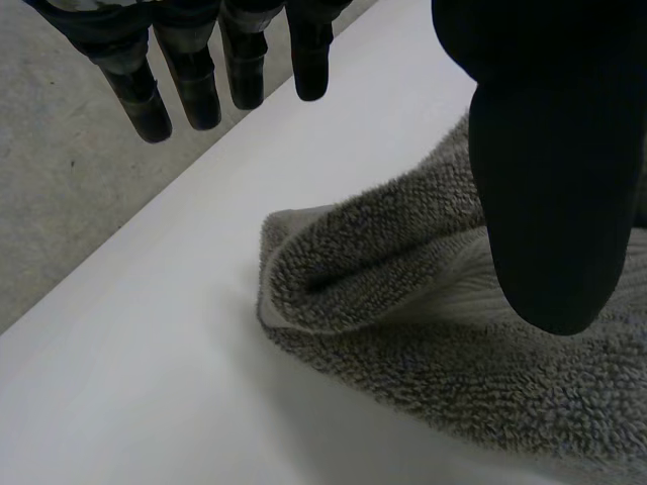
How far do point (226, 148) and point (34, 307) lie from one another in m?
0.321

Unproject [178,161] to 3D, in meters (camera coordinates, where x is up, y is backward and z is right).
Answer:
(0.125, -0.584, -0.215)

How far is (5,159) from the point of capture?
1.531 ft

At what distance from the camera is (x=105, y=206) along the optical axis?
1.772ft

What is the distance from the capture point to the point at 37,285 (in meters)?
0.514

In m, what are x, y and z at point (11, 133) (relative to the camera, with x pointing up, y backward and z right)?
(0.133, -0.465, -0.370)

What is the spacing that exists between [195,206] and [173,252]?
0.079 m

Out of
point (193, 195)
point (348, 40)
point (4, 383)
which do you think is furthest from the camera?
point (348, 40)

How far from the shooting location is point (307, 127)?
0.477m

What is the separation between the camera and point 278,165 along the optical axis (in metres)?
0.446

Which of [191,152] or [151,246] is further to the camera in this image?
[191,152]

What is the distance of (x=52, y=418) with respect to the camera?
293 millimetres

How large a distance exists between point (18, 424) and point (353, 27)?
2.305 feet

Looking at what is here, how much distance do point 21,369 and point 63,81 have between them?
0.339m

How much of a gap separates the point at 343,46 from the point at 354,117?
26.6 centimetres

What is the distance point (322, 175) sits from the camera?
38.4 cm

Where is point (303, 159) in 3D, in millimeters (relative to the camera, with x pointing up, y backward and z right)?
(93, -425, -22)

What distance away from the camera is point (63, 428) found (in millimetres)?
276

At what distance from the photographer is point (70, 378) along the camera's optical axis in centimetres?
32.1

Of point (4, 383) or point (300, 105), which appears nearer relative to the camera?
point (4, 383)

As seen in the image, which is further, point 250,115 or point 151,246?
point 250,115

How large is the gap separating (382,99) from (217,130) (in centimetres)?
28.7

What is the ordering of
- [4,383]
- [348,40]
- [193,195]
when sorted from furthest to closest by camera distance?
[348,40], [193,195], [4,383]
